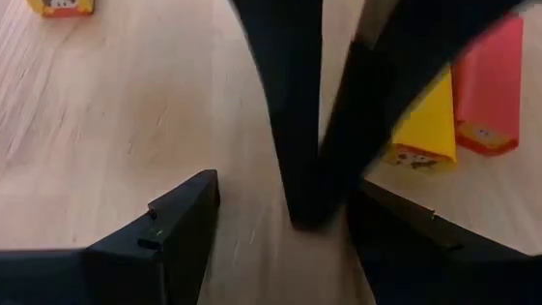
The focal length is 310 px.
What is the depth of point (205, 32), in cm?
13.0
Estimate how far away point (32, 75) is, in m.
0.118
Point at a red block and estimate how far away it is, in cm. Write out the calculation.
Location: (489, 64)
Edges: (454, 83), (520, 86)
Span in the image = √((520 − 454)² + (86 − 83)²) = 66 px
Actual span ≈ 2.3 cm
Distance from the camera = focal length × actual span / span in the image = 310 × 2.3 / 66 = 10.8 cm
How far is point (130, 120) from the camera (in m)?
0.113
